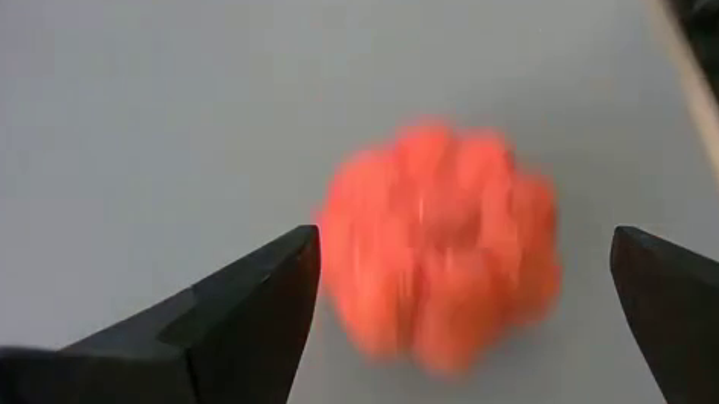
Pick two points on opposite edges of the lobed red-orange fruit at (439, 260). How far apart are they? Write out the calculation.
Physical size ≈ 7.1 cm
Endpoints: (429, 127), (449, 372)
Size in the image = sqrt((449 - 429)^2 + (372 - 127)^2) = 246 px
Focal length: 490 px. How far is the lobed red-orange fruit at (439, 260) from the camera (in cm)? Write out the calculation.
Distance from the camera = focal length * physical size / size in the image = 490 * 7.1 / 246 = 14.1 cm
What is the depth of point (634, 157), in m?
0.218
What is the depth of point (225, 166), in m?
0.201
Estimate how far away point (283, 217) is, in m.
0.193
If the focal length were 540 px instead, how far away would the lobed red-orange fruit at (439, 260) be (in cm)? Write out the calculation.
Distance from the camera = focal length * physical size / size in the image = 540 * 7.1 / 246 = 15.6 cm
